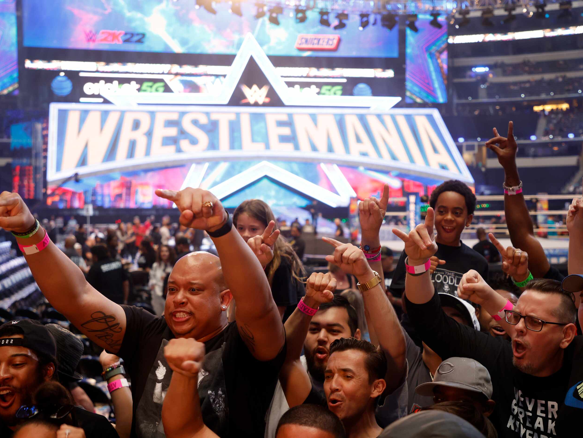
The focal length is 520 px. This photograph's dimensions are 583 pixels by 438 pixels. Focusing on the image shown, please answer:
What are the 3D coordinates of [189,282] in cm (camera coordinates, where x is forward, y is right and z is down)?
(165, -32, 20)

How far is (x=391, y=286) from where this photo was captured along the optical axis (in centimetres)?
249

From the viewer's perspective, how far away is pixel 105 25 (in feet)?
44.2

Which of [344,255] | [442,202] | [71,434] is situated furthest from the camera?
[442,202]

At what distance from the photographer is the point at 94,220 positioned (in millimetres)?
15993

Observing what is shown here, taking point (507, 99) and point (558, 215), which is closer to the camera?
point (558, 215)

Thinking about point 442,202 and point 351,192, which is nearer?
point 442,202

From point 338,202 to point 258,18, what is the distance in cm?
477

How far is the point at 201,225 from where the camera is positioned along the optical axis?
4.38ft

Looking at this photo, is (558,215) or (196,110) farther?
(558,215)

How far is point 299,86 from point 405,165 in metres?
3.64

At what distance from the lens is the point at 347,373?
5.63 feet

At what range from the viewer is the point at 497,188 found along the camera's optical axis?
20.1 meters

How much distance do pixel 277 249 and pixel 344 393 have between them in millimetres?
936

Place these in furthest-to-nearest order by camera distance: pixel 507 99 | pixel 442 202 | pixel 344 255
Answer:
pixel 507 99 → pixel 442 202 → pixel 344 255

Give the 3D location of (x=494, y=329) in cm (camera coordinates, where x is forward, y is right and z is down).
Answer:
(230, 89, 49)

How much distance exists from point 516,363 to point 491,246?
4814 mm

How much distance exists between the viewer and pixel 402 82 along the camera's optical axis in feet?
47.5

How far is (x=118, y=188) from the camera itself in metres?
13.8

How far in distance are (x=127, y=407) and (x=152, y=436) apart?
623 millimetres

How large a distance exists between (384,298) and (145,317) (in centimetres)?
84

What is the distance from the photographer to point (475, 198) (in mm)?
2877

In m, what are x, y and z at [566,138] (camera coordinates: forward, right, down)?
(21.30, 11.21, -3.27)
